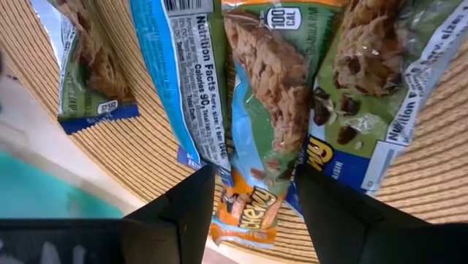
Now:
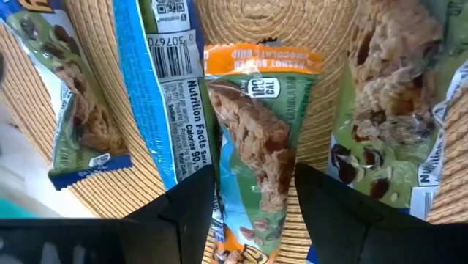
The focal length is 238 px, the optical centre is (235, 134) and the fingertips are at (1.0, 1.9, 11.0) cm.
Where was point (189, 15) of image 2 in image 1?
out of view
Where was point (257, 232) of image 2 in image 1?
[268, 173]
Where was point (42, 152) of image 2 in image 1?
[45, 106]
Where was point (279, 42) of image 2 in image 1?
out of view
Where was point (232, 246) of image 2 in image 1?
[241, 189]
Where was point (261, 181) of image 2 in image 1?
[275, 120]
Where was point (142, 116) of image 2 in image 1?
[149, 53]
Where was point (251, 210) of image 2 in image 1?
[263, 150]
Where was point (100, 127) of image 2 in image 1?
[107, 71]
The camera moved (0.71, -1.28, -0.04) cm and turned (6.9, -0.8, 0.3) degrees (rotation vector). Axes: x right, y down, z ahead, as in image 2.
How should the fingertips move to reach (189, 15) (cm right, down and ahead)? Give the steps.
In image 1: out of view, so can't triangulate
Estimated depth: about 9.0 cm
Right of the camera = (x - centre x) * depth / focal length = (189 - 235) * 9.0 / 238 = -1.7 cm
Down from the camera = (y - centre y) * depth / focal length = (15 - 134) * 9.0 / 238 = -4.5 cm
From the fingertips = (right, down, depth) - fingertips = (-1.7, -4.5, 9.0) - (1.0, 1.9, 11.0) = (-2.7, -6.4, -2.0) cm
Would closing now pinch that exact spot? no
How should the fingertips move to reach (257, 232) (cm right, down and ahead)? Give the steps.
In image 1: (268, 173)
Lens distortion: small
Corrected for the turn = (268, 173) rotated by (-6.9, 0.8, -0.3) degrees = (273, 203)
Parallax in y = 203 - 232 = -29 px
Pixels from centre = 203 - 134 = 69 px
Depth = (focal length * move down - pixels from centre * move ahead) / parallax = (238 * (-1.28) - 69 * (-0.04)) / (-29) = (-304.64 - (-2.76)) / (-29) = -301.88 / (-29) = 10.4 cm
Right of the camera = (x - centre x) * depth / focal length = (257 - 235) * 10.4 / 238 = 1.0 cm
Down from the camera = (y - centre y) * depth / focal length = (232 - 134) * 10.4 / 238 = 4.3 cm
From the fingertips = (right, down, depth) - fingertips = (1.0, 4.3, 10.4) - (1.0, 1.9, 11.0) = (0.0, 2.4, -0.6) cm
Would closing now pinch that exact spot? no
